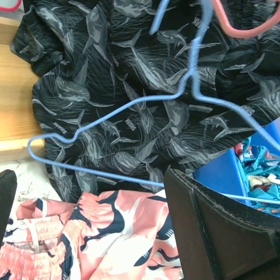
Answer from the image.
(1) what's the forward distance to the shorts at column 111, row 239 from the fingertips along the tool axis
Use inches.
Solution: 1.7 inches more.
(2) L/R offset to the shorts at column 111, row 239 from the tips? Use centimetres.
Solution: Estimate: 1.8 centimetres to the right.
